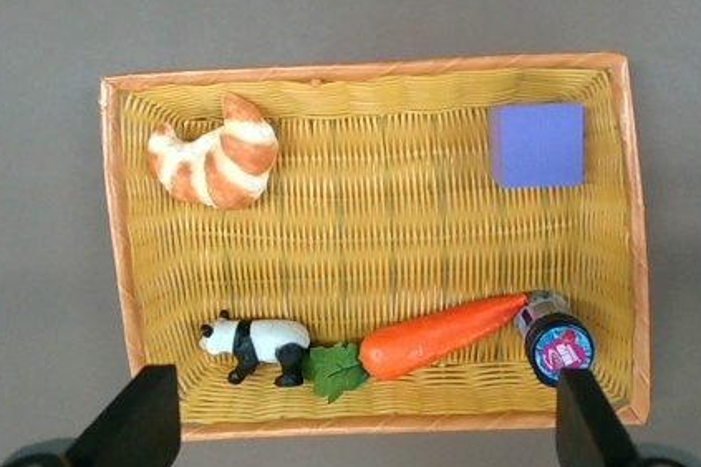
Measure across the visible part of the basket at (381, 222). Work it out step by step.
Physical size ≈ 39.6 cm
Edge pixels: (117, 261), (643, 235)
Size in pixels = sqrt((643 - 117)^2 + (261 - 235)^2) = 527 px
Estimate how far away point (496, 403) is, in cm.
50.6
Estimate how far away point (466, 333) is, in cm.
52.0
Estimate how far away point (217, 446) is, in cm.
55.9
